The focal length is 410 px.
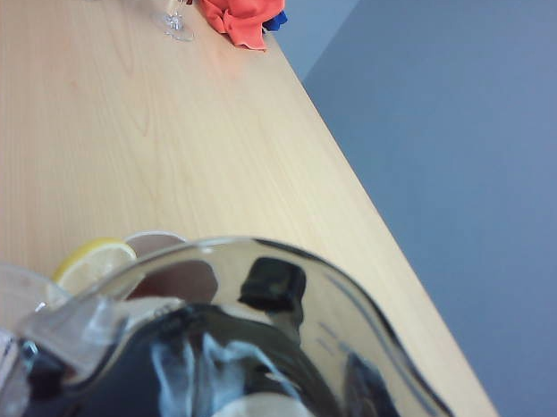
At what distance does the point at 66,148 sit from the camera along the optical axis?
0.41 meters

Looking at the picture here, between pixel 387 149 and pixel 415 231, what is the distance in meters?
0.46

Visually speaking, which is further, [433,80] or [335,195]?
[433,80]

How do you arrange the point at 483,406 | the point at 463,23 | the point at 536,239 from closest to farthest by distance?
the point at 483,406
the point at 536,239
the point at 463,23

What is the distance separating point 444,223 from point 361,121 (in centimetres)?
78.9

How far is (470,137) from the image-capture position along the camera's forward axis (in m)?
1.63

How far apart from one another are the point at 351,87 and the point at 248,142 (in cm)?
185.8

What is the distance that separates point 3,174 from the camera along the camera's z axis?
35.4 centimetres

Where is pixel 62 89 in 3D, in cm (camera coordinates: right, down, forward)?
(-24.2, -13.3, 46.0)

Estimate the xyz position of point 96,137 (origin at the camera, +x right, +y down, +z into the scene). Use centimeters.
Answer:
(-19.6, -7.7, 44.2)

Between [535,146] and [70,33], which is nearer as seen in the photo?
[70,33]

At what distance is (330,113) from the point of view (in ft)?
7.95

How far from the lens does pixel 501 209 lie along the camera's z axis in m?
1.47

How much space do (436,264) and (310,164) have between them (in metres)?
1.19

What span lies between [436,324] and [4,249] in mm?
513

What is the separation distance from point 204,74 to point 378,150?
1.52 metres

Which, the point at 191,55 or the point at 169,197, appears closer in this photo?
the point at 169,197

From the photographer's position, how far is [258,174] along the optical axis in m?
0.56

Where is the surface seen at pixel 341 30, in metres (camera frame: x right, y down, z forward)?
(0.384, -1.076, 2.460)

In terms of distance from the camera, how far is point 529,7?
1511 mm

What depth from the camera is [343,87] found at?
236.6 cm

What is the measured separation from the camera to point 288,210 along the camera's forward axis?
1.790 feet

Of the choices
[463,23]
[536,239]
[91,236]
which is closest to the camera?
[91,236]
